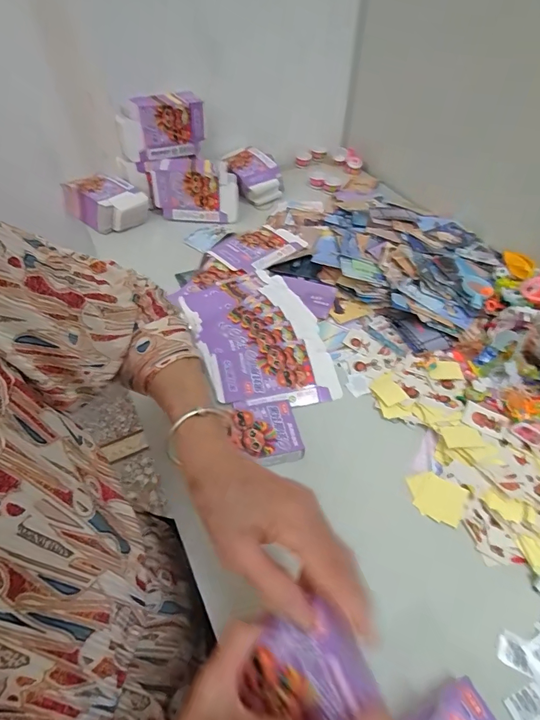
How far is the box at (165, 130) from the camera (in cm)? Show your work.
Endpoints: (116, 121), (204, 121)
True size ≈ 15.4 cm
Size in pixels = 204 - 116 = 88 px
Focal length ≈ 400 px
Depth = focal length * true size / size in pixels = 400 * 15.4 / 88 = 70.0 cm
